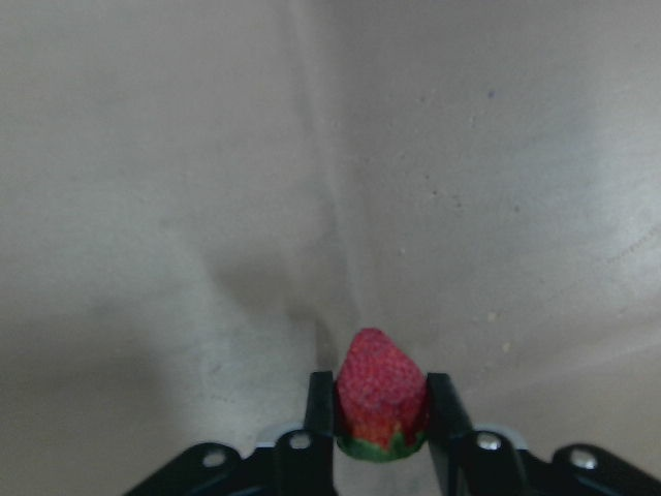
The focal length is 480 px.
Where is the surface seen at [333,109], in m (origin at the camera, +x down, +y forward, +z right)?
(-0.044, 0.151, 0.000)

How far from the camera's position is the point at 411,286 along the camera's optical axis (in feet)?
0.550

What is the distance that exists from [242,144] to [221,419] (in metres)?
0.092

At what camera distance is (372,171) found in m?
0.157

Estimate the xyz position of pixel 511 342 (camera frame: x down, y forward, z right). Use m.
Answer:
(0.035, 0.180, 0.067)

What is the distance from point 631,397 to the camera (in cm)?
19.5

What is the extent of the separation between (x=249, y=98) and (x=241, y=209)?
3.4cm

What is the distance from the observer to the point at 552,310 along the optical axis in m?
0.180

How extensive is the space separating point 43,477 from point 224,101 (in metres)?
0.134

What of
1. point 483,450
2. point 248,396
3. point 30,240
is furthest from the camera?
point 248,396

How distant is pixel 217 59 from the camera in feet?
0.465

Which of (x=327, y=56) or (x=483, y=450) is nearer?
(x=483, y=450)

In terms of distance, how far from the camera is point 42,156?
0.452 feet

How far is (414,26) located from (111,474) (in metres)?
0.176

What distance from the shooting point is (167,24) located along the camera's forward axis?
13.7 cm

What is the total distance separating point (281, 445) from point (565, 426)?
0.133 meters

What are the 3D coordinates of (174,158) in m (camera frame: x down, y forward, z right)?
(-0.028, 0.145, -0.048)

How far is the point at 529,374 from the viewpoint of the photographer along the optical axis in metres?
0.184

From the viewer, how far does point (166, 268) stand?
0.493 ft

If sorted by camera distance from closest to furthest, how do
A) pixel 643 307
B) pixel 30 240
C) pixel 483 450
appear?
pixel 483 450 < pixel 30 240 < pixel 643 307

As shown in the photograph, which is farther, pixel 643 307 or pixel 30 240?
pixel 643 307

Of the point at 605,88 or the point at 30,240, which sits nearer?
the point at 30,240

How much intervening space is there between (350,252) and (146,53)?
3.39 inches
